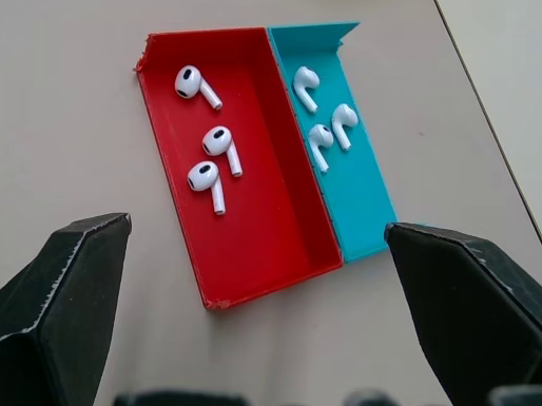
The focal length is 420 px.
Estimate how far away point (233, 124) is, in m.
0.25
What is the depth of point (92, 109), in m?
0.23
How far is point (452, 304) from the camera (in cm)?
7.7
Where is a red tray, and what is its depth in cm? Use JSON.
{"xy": [272, 242], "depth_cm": 24.3}
